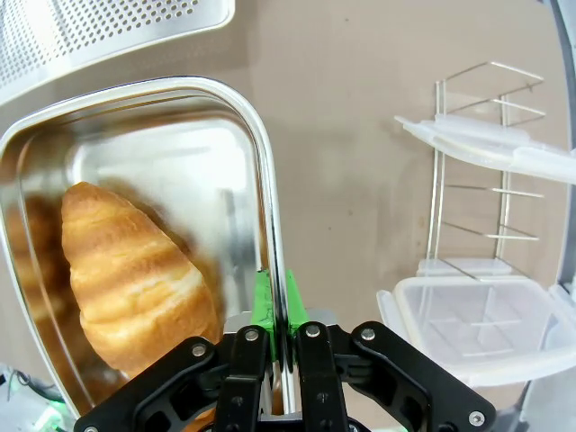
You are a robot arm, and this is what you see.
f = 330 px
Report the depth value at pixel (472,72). That's 0.300 m.
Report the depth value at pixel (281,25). That's 0.314 m.
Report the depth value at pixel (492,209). That's 0.315 m.
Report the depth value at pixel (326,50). That's 0.313 m.
